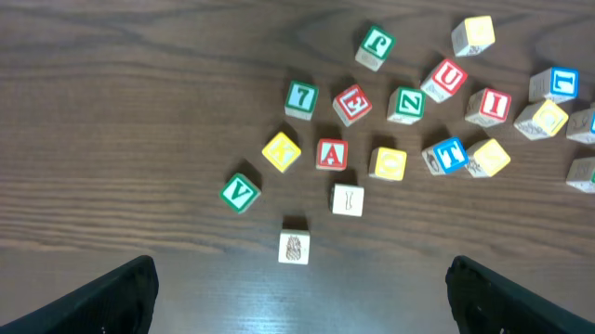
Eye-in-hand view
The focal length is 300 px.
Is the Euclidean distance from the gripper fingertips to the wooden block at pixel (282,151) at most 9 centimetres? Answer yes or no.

No.

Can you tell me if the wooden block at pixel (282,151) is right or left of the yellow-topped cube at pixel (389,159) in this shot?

Left.

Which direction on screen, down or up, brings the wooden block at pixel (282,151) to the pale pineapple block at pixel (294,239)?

Down.

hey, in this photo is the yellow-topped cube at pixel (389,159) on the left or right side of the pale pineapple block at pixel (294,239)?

Right.

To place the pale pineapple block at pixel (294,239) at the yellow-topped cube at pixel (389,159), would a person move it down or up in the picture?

Up.

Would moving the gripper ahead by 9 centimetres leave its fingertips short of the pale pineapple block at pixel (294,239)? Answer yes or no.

Yes.

